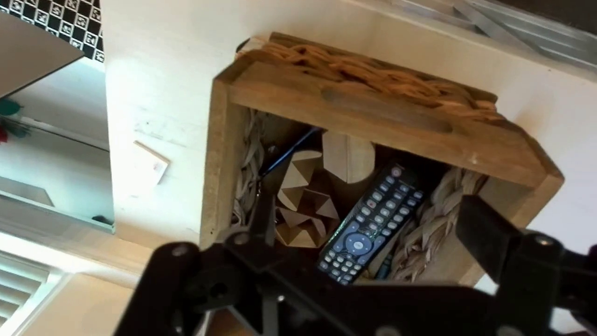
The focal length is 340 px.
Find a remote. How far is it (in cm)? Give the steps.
Pixel: (384, 209)
Endpoints: (352, 209), (390, 238)
Span in the image = sqrt((390 - 352)^2 + (238 - 209)^2) = 48 px
Actual span: about 4.6 cm
Depth = focal length * actual span / span in the image = 340 * 4.6 / 48 = 32.6 cm
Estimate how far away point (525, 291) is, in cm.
8.4
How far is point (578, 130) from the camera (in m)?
0.342
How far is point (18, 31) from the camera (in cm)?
50.2
